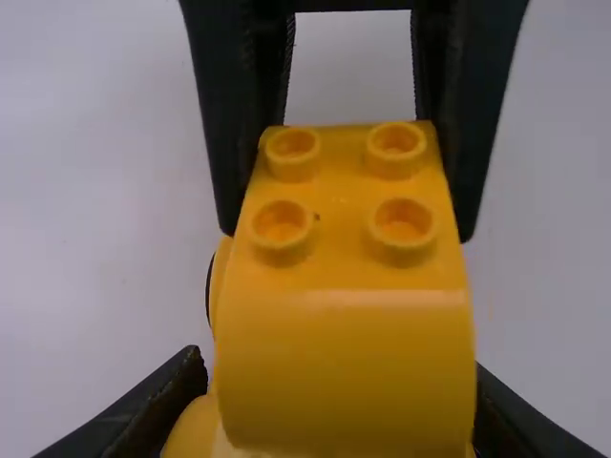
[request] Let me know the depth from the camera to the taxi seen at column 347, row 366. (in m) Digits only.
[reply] 0.047
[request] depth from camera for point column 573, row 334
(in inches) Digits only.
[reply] 4.2
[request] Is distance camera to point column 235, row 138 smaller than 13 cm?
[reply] Yes
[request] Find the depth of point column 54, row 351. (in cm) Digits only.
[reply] 11.4
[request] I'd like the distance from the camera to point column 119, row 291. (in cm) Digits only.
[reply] 12.6
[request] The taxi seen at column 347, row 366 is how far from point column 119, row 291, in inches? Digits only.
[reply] 4.1
